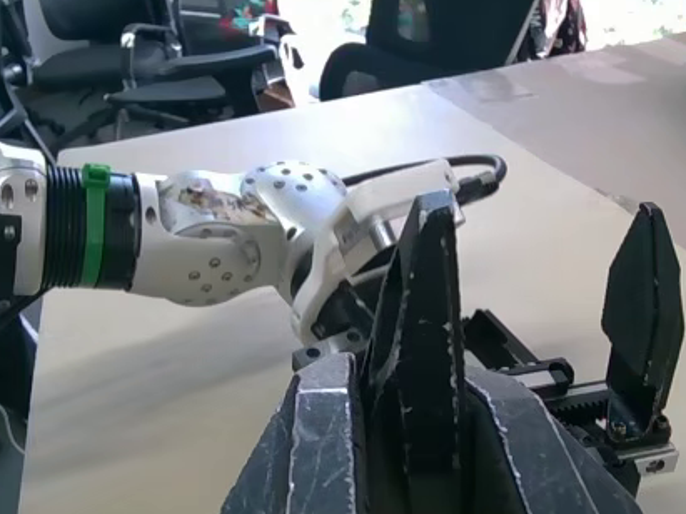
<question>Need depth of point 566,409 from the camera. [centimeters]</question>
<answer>20.3 cm</answer>
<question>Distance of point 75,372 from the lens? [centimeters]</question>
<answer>35.4 cm</answer>
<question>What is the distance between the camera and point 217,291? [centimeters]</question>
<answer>31.3 cm</answer>
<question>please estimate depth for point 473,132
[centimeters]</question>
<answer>61.1 cm</answer>
